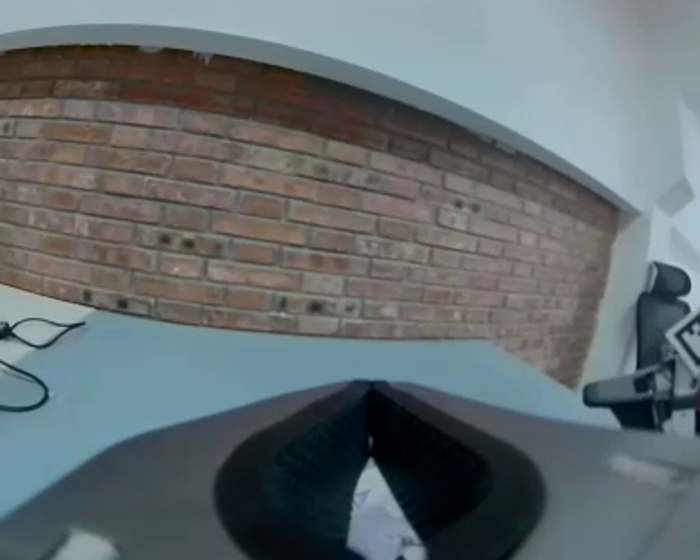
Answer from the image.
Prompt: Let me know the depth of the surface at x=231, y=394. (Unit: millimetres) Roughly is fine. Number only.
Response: 432

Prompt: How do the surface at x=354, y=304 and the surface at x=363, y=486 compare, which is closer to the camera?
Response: surface at x=363, y=486

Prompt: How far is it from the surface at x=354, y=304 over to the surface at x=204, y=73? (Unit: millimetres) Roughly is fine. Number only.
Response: 706

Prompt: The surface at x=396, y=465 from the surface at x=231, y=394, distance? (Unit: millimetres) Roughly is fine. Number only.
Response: 418

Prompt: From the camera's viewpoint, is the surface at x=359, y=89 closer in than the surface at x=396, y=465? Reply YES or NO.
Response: NO

